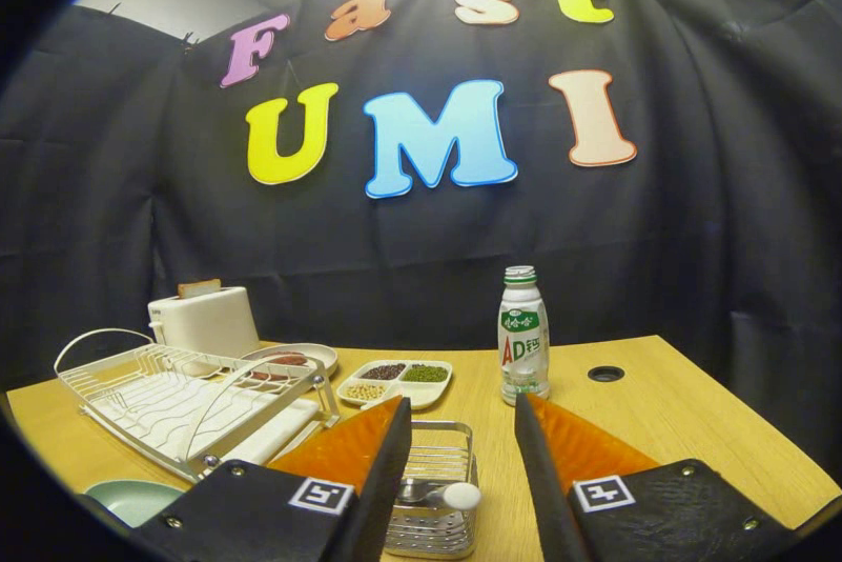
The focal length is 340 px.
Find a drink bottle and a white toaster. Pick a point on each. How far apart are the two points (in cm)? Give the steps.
Drink bottle: pixel (524, 335), depth ~ 38.0 cm
White toaster: pixel (205, 319), depth ~ 47.8 cm
Difference in the image plane ~ 53.8 cm
Depth difference = 47.8 - 38.0 = 9.8 cm
Distance = sqrt(difference in the image plane**2 + depth difference**2) = sqrt(53.8**2 + 9.8**2) = 54.7 cm
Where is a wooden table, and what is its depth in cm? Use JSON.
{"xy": [713, 440], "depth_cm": 24.1}
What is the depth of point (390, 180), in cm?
75.5
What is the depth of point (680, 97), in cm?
64.0
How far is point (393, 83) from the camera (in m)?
0.744
